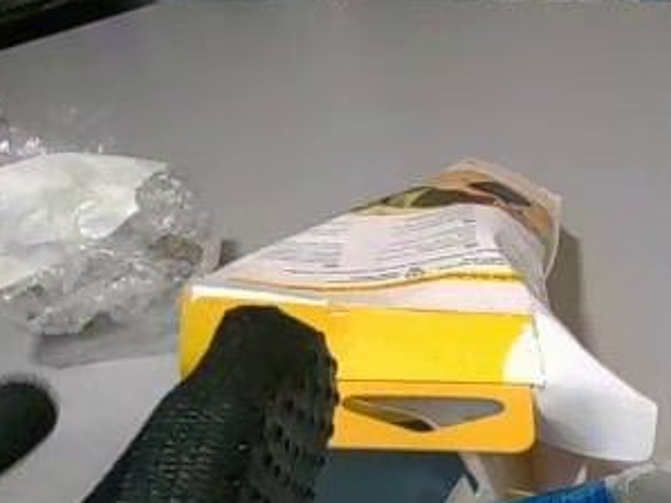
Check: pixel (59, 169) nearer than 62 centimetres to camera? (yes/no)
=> yes
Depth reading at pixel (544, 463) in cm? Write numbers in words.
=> twenty-two centimetres
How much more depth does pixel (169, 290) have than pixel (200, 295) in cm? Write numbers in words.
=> fourteen centimetres
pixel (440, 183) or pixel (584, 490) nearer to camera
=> pixel (584, 490)
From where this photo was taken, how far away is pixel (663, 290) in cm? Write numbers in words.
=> twenty-nine centimetres
